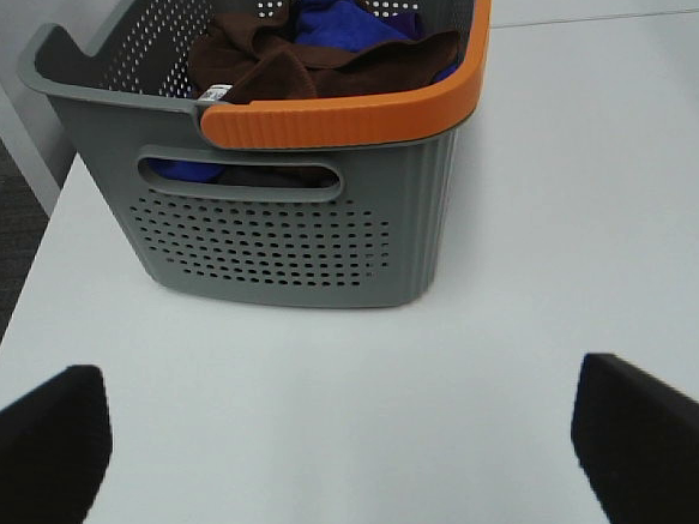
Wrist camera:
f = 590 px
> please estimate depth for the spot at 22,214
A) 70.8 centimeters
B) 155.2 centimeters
B
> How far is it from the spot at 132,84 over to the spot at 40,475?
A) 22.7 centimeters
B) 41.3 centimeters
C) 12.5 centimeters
B
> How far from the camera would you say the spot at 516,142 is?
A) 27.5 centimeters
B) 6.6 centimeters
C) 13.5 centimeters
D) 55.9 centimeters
D
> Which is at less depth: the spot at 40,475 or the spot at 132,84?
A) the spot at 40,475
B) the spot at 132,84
A
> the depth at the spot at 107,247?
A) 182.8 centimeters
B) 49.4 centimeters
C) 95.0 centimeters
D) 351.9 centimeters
B
